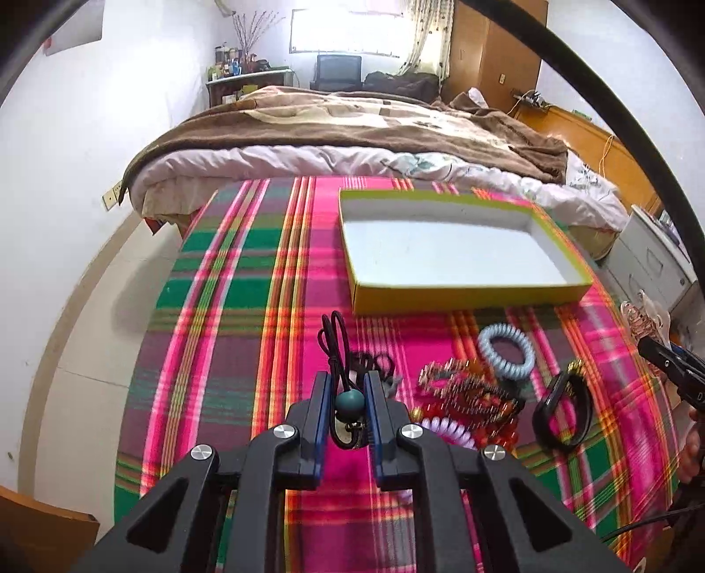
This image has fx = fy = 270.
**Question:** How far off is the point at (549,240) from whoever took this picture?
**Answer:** Approximately 28.1 cm.

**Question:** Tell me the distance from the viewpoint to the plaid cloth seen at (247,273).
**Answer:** Approximately 22.8 cm.

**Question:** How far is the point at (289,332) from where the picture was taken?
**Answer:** Approximately 19.3 cm.

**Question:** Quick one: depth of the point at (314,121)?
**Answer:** Approximately 75.6 cm.

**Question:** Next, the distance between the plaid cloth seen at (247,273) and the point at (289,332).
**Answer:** Approximately 7.6 cm.

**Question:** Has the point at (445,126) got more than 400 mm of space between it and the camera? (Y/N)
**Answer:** Y.

